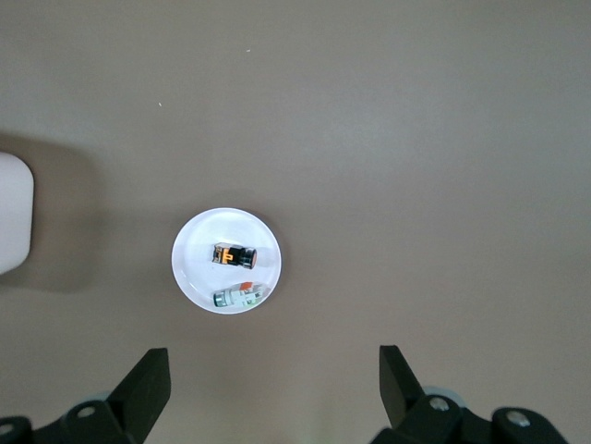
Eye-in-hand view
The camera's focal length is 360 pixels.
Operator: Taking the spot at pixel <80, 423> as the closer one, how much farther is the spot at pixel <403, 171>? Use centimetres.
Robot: about 50.5 centimetres
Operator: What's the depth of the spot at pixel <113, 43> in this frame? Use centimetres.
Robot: about 56.7 centimetres
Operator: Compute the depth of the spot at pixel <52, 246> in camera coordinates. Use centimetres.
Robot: about 61.2 centimetres
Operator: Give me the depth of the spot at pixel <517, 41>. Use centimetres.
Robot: about 57.6 centimetres
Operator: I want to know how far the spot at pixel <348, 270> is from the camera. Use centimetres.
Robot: about 62.8 centimetres
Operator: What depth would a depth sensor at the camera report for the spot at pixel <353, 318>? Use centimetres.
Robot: about 64.1 centimetres
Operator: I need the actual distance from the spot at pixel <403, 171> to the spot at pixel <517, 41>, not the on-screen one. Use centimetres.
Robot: about 27.7 centimetres
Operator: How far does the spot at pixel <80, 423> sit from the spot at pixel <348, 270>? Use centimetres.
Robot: about 55.0 centimetres
